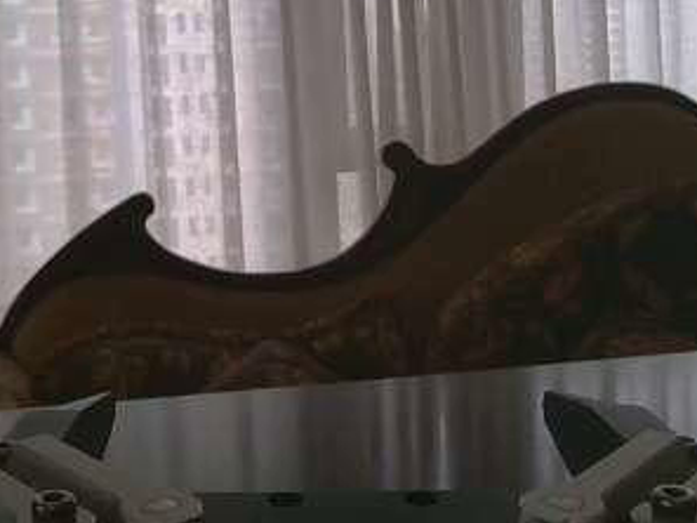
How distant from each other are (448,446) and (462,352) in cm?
118.1

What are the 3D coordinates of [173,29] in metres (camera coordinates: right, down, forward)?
(-0.471, -0.622, 2.421)

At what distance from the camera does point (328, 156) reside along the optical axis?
255.4 centimetres

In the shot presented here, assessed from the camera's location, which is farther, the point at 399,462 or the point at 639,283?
the point at 639,283

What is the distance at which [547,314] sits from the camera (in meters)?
1.782

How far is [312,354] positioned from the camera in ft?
5.677

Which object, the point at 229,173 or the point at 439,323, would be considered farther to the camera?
the point at 229,173

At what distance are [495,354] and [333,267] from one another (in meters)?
0.421

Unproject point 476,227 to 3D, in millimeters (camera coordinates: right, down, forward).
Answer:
(269, -76, 1998)

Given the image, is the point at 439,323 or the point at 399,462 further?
the point at 439,323

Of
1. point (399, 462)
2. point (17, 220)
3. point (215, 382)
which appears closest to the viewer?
point (399, 462)

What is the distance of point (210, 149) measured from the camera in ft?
8.138

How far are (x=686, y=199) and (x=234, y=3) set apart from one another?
127.3cm

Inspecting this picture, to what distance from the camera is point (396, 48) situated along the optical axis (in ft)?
8.464

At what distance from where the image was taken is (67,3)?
7.721 ft

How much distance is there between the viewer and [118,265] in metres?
1.880

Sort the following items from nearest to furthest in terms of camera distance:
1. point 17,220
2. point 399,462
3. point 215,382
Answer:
point 399,462, point 215,382, point 17,220

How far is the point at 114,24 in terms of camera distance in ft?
7.830

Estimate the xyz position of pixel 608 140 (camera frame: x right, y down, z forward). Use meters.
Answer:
(0.561, -0.267, 2.041)

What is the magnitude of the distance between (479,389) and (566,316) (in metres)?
1.133

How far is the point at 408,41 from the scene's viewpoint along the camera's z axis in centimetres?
258.0

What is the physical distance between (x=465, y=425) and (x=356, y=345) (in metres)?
1.158

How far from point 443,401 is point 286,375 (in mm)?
970
